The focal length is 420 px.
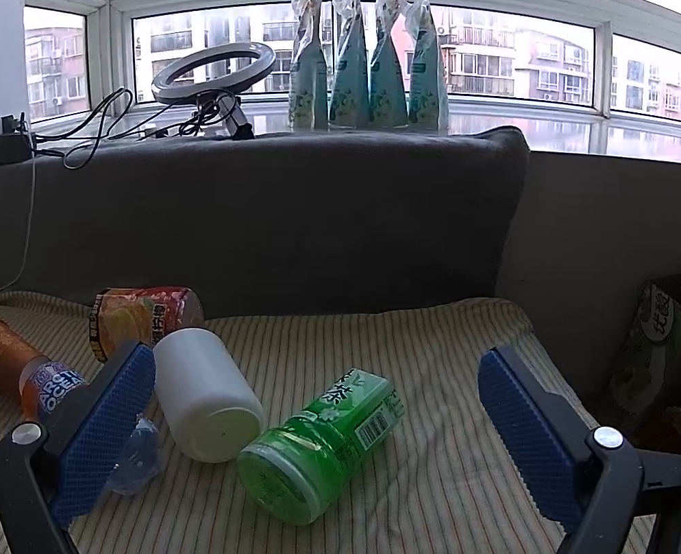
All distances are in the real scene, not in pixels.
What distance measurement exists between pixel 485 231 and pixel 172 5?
1099mm

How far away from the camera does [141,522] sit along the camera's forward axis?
234mm

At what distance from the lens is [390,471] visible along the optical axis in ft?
0.948

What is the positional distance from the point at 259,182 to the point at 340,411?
28.6 centimetres

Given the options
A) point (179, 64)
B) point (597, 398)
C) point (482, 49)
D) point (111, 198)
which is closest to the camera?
point (111, 198)

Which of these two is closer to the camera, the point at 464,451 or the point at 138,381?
the point at 138,381

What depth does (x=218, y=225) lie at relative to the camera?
476 mm

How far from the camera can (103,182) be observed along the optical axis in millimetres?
444

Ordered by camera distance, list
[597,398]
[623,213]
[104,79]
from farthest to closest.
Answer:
[104,79], [597,398], [623,213]

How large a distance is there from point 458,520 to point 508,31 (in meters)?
1.323

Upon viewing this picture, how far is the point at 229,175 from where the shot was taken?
17.99 inches

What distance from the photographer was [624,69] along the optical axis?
1.103 meters

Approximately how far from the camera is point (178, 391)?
279 millimetres

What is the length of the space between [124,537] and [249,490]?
0.098 m

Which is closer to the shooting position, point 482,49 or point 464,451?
point 464,451

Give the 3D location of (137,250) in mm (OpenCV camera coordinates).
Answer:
(-250, -28, 478)

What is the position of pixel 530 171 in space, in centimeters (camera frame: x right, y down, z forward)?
(23.5, -12.4, 47.0)

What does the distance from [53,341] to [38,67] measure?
801 millimetres

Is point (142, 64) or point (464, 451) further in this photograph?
point (142, 64)

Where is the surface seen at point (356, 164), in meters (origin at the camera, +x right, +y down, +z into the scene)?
(0.019, -0.125, 0.460)

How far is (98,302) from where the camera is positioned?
0.354m

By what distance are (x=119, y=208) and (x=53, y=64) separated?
2.524 feet

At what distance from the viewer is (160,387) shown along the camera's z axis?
0.976 ft
